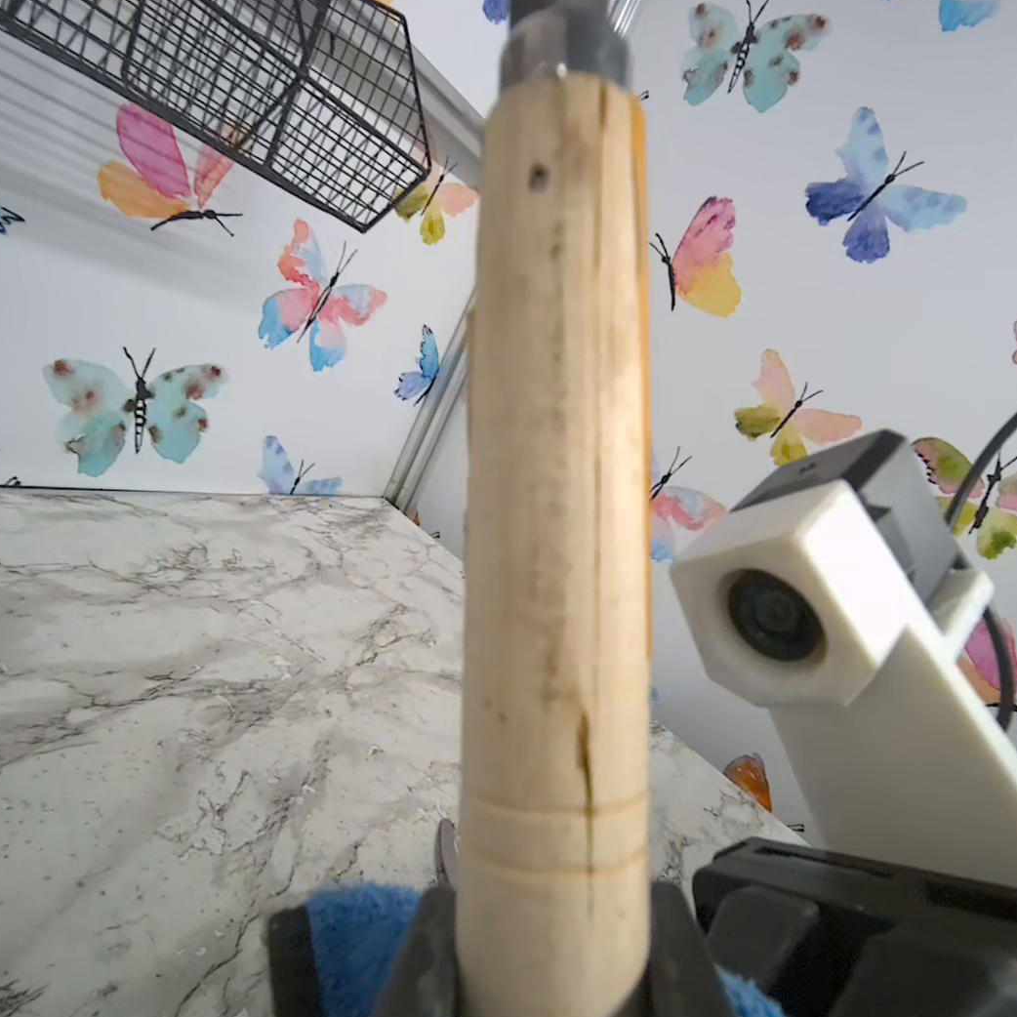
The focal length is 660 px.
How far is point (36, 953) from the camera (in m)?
0.24
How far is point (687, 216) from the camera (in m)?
0.73
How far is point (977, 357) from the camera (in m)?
0.62
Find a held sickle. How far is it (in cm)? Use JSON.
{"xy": [550, 505], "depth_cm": 6.8}
